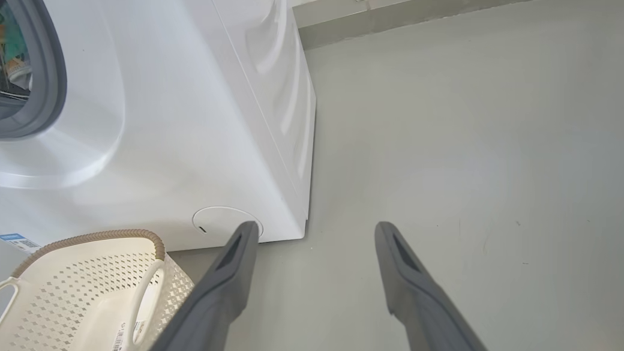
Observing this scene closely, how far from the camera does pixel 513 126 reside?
20.96 inches

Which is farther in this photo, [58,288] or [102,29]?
[58,288]

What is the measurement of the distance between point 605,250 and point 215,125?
0.495 meters

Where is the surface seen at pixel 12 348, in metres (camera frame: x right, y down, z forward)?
(-0.448, 0.259, 0.401)

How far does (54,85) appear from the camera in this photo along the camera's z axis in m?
0.299

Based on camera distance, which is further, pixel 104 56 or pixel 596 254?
pixel 596 254

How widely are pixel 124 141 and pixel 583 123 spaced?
0.698 metres

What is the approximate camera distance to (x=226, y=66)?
11.06 inches

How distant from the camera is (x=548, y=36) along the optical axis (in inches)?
26.56

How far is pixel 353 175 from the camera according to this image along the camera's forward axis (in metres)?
0.558

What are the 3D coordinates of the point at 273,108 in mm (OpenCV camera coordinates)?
(-52, -92, 405)

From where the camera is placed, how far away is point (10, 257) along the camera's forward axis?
0.678 meters

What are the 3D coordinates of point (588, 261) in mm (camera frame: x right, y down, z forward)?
(345, 107, 357)

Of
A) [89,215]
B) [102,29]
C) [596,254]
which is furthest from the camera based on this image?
[89,215]

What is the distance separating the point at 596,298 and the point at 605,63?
0.508m

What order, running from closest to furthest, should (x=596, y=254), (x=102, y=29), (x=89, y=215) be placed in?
(x=102, y=29), (x=596, y=254), (x=89, y=215)

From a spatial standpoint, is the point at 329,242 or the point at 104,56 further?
the point at 329,242

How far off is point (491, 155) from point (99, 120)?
0.577 meters

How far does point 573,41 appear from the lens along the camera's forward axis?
643 millimetres

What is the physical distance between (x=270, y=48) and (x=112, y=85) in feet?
0.698

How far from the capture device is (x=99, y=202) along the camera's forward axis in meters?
0.421

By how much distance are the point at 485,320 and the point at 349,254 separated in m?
0.190

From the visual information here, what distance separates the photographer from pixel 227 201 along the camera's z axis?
406 mm
